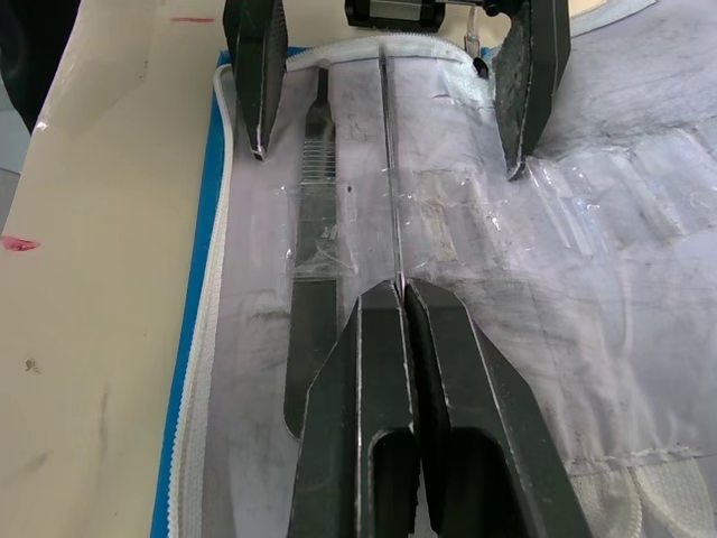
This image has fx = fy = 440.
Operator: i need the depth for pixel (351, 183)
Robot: 120 mm
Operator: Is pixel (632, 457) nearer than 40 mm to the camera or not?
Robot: no
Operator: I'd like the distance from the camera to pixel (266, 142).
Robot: 125 mm
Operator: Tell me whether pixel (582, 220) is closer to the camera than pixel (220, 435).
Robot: no
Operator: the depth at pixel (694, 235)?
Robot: 104 mm
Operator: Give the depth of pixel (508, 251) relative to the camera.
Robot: 106 mm
